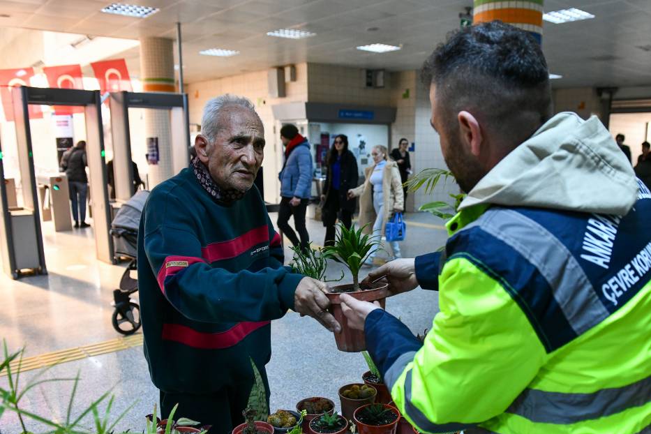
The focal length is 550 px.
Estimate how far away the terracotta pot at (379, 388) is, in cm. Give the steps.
Edge pixels: (367, 370), (387, 403)
Physical size ≈ 12.8 cm
Size in pixels = sqrt((387 - 367)^2 + (403 - 370)^2) = 39 px
Distance = focal length * physical size / size in pixels = 550 * 12.8 / 39 = 180.5 cm
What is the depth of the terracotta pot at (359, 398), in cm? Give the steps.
Edge pixels: (338, 393), (376, 393)
Physical size ≈ 12.3 cm
Size in pixels = 376 - 338 = 38 px
Distance = focal length * physical size / size in pixels = 550 * 12.3 / 38 = 178.0 cm
